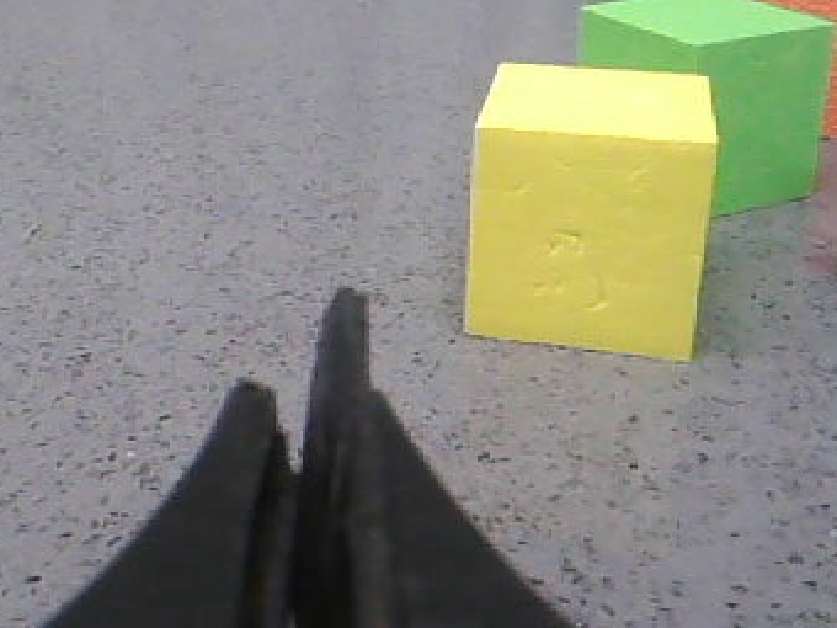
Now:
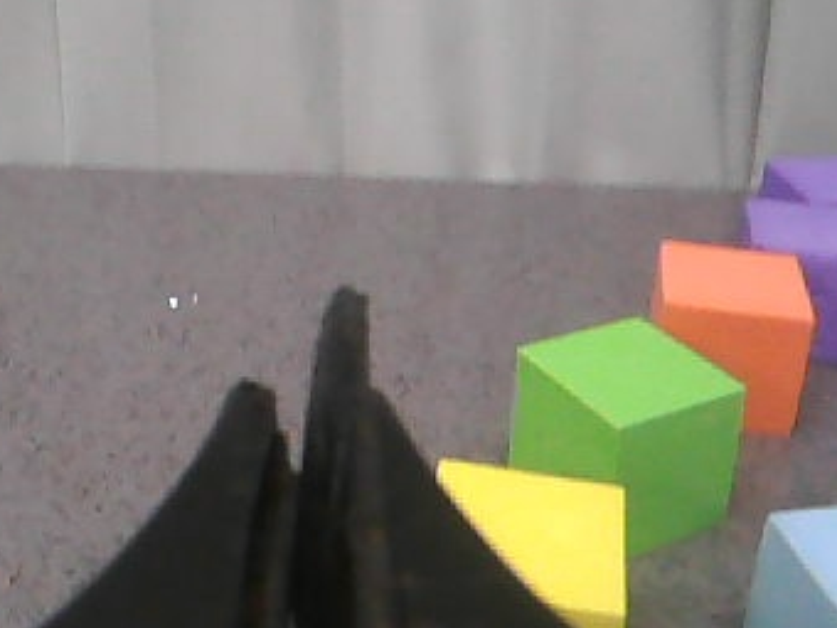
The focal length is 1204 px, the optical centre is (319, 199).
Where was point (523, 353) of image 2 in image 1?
[585, 16]
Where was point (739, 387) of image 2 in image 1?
[829, 25]
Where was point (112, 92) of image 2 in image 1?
out of view
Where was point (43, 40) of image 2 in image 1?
out of view
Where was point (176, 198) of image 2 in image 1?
[206, 2]
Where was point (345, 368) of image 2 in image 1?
on the gripper
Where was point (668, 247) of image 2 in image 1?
out of view
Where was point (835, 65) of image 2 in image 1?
out of view
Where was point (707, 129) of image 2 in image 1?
out of view
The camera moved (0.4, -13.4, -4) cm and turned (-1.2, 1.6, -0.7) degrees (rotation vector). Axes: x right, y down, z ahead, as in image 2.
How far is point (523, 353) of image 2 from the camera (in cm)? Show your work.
Match in image 1: (585, 16)
Lens distortion: small
Without the rotation = (585, 16) rotated by (1.2, -1.6, 0.7) degrees = (553, -6)
Shift in y = -6 - 353 = -359 px
Pixels from centre = -6 - 199 = -205 px
Depth = (focal length * move down - pixels from centre * move ahead) / shift = (1204 * (-13.4) - (-205) * (-4)) / (-359) = (-16133.6 - 820) / (-359) = -16953.6 / (-359) = 47.2 cm
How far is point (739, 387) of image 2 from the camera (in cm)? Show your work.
Match in image 1: (829, 25)
Lens distortion: small
Without the rotation = (829, 25) rotated by (1.2, -1.6, 0.7) degrees = (794, 7)
Shift in y = 7 - 387 = -380 px
Pixels from centre = 7 - 199 = -192 px
Depth = (focal length * move down - pixels from centre * move ahead) / shift = (1204 * (-13.4) - (-192) * (-4)) / (-380) = (-16133.6 - 768) / (-380) = -16901.6 / (-380) = 44.5 cm
